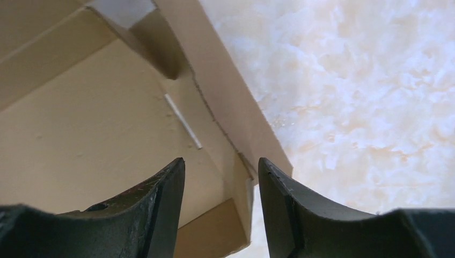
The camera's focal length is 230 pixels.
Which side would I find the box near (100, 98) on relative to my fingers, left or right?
left
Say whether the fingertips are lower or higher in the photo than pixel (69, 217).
higher
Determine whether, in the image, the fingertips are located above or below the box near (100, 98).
below
